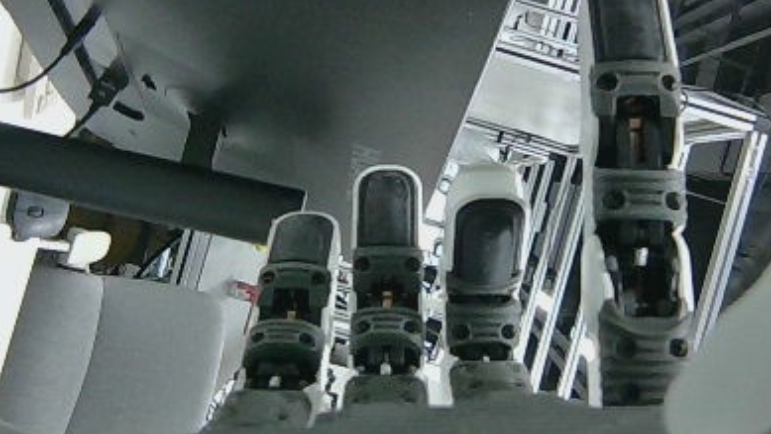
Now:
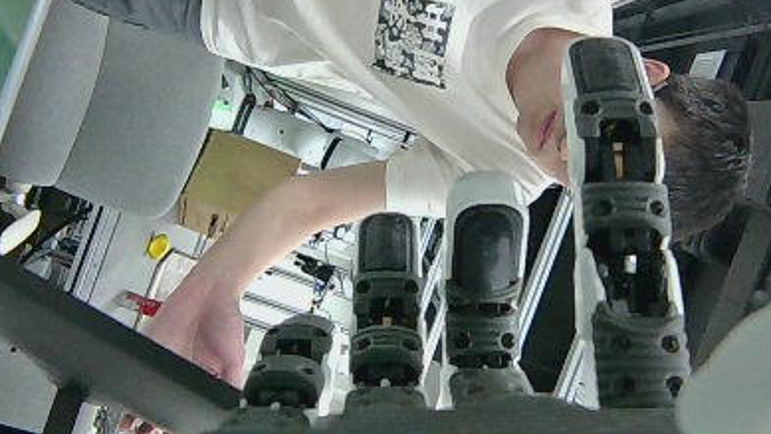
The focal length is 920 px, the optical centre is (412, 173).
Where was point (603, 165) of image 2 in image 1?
moved
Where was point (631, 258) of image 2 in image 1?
moved
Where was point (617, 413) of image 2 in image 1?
on the gripper
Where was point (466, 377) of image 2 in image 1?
on the gripper
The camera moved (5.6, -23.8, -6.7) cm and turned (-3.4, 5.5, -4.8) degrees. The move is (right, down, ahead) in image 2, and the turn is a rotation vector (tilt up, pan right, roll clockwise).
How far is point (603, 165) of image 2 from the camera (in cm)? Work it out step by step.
Match in image 1: it moved, so can't triangulate
Estimated depth ≈ 21.4 cm
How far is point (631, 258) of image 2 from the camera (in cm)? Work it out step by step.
Match in image 1: it moved, so can't triangulate
Estimated depth ≈ 18.8 cm
